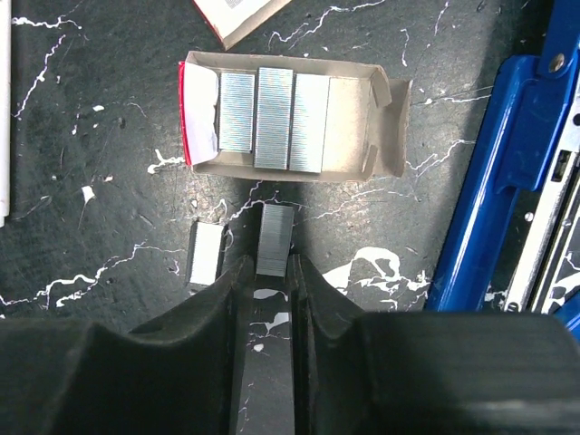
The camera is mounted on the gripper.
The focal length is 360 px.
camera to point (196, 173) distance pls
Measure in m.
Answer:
0.143 m
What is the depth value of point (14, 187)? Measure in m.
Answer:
0.142 m
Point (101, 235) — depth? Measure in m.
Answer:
0.148 m
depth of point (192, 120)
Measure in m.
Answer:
0.127 m
